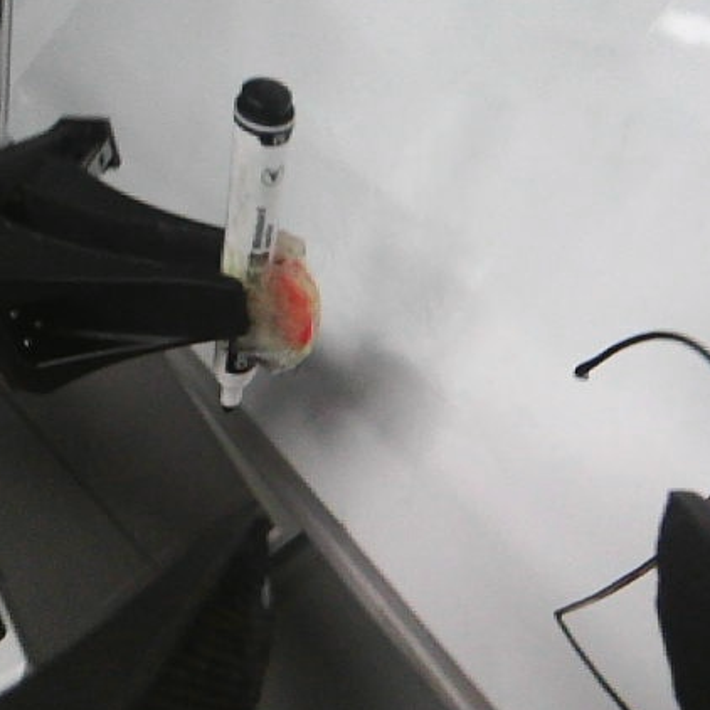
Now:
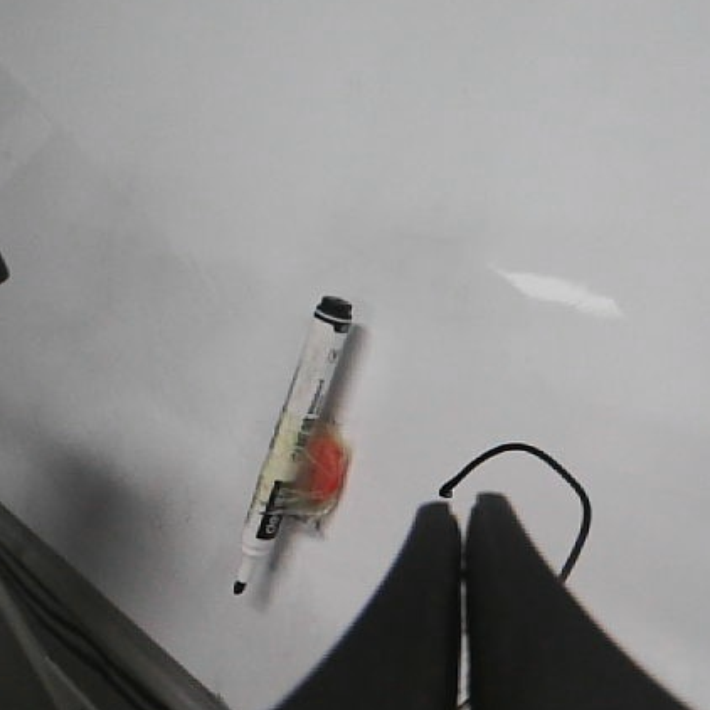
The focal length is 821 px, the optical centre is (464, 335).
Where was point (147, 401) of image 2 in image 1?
hidden
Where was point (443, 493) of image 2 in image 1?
[578, 374]
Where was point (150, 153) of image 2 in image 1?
out of view
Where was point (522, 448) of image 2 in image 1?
[674, 338]
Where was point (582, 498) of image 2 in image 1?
out of view
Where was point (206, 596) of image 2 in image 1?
[329, 427]
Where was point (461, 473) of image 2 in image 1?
[600, 356]
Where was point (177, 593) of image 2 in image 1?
[302, 418]
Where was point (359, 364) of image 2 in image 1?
[487, 209]
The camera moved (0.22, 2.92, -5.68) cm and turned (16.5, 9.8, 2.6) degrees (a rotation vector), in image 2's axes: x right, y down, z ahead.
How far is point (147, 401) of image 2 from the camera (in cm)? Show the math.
Match in image 1: hidden, so can't triangulate
Estimated depth ≈ 45.6 cm
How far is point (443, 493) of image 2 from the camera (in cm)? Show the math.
Match in image 1: (578, 374)
Lens distortion: small
With the camera's turn undone = (578, 374) rotated by (-16.5, -9.8, -2.6) degrees = (446, 618)
Parallax in y = 618 - 493 = 125 px
Pixels from centre = 618 - 335 = 283 px
Depth = (focal length × move down - pixels from centre × move ahead) / parallax = (821 × 2.92 - 283 × (-5.68)) / 125 = (2397.32 - (-1607.44)) / 125 = 4004.76 / 125 = 32.0 cm
